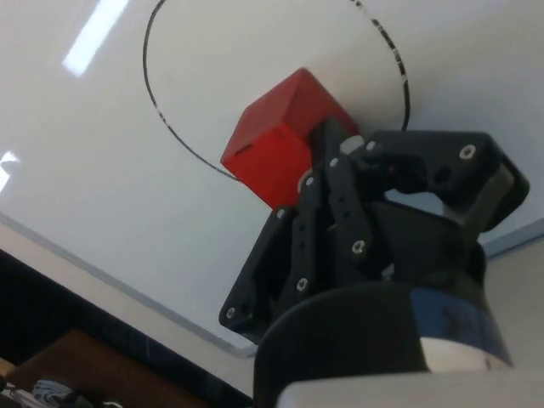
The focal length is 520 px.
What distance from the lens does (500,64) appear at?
0.828 feet

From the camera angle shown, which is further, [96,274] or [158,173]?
[96,274]

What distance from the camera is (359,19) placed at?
0.835 feet

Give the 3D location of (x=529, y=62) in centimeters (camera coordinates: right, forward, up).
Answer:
(12.2, 24.8, 7.2)

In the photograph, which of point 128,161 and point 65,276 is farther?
point 65,276

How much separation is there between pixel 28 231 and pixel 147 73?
25.5cm

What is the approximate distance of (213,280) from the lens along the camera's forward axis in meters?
0.47

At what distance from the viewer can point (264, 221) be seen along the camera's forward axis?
1.272ft

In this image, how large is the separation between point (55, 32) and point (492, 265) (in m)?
0.32

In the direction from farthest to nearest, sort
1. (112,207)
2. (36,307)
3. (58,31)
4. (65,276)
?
(36,307), (65,276), (112,207), (58,31)

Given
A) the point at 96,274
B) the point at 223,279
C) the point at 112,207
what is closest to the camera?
the point at 112,207

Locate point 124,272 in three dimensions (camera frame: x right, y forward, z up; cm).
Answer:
(-14.4, 50.2, -5.7)

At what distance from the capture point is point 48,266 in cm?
55.2

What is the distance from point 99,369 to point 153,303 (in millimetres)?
395

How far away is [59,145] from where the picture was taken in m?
0.39

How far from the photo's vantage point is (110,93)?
0.34 metres

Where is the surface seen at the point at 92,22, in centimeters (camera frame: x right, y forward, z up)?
(-10.4, 29.9, 10.9)

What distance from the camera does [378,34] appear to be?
25.8cm

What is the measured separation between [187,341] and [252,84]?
377mm

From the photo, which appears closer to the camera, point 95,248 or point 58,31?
point 58,31

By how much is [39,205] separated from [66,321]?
0.39 m

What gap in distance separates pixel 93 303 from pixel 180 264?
19.2 cm

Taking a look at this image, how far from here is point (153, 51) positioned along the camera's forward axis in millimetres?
302
